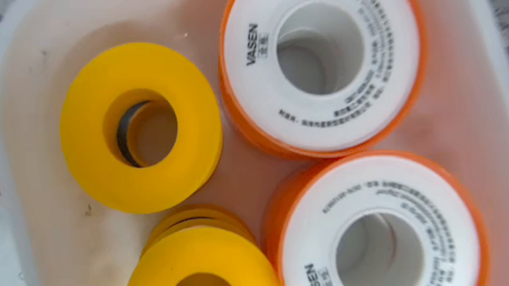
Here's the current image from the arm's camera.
To grasp the yellow roll at x=140, y=72, the gripper must open about 2 in.
The yellow roll at x=140, y=72 is at a depth of 5 in.
